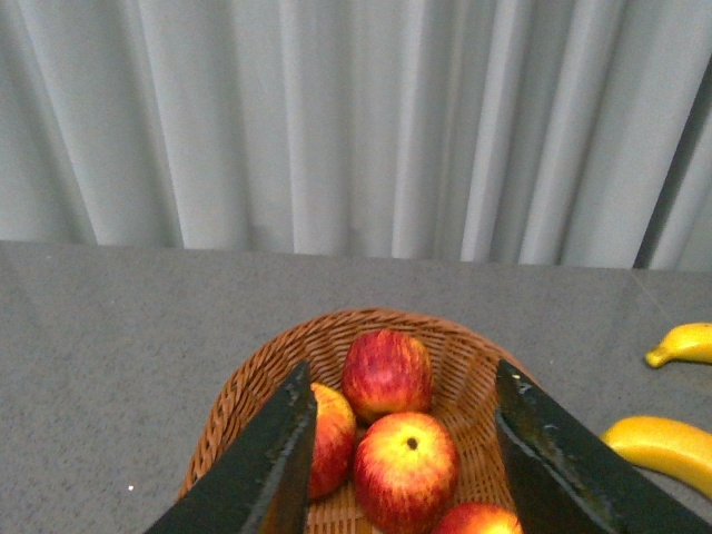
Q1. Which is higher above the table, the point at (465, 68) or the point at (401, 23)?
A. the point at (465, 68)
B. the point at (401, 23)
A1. B. the point at (401, 23)

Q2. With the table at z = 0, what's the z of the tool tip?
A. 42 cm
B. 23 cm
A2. B. 23 cm

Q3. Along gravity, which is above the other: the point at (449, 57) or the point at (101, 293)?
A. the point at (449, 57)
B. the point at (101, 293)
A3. A. the point at (449, 57)

